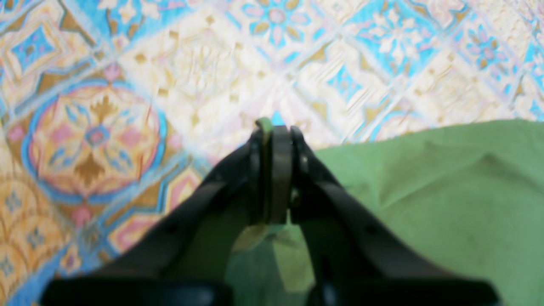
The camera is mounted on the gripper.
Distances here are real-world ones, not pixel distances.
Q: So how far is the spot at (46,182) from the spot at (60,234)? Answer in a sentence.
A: Measured point to point, the spot at (46,182) and the spot at (60,234) are 3.4 cm apart.
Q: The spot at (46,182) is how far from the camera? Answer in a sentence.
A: In camera coordinates, the spot at (46,182) has a depth of 14.3 cm.
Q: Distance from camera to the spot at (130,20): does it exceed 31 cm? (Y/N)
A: N
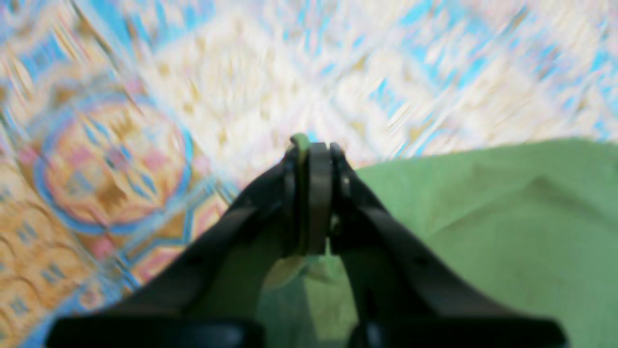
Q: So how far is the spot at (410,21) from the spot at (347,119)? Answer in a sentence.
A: Measured point to point, the spot at (410,21) and the spot at (347,119) are 12.2 cm apart.
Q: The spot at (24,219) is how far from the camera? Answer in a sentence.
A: In camera coordinates, the spot at (24,219) has a depth of 14.6 cm.
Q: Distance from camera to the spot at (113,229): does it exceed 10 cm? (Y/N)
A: Y
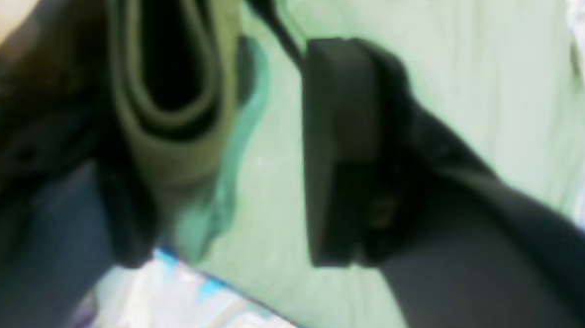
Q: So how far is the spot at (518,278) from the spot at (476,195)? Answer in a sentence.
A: Measured point to point, the spot at (518,278) and the spot at (476,195) are 1.3 cm apart.
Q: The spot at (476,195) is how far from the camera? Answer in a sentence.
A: In camera coordinates, the spot at (476,195) has a depth of 7.8 cm.
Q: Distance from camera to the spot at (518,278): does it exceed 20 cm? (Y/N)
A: N
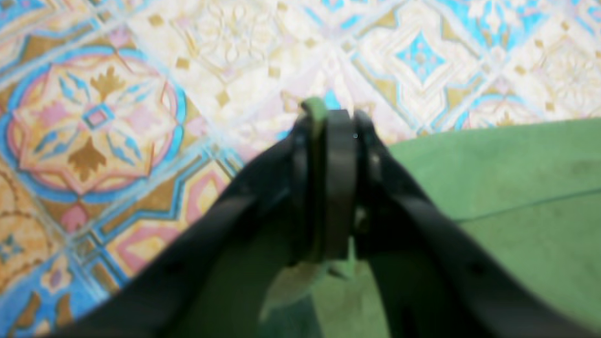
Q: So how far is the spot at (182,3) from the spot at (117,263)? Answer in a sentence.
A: Measured point to point, the spot at (182,3) and the spot at (117,263) are 15.3 cm apart.
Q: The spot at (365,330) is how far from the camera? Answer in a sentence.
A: In camera coordinates, the spot at (365,330) has a depth of 16.3 cm.
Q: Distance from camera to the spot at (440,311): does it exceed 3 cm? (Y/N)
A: Y
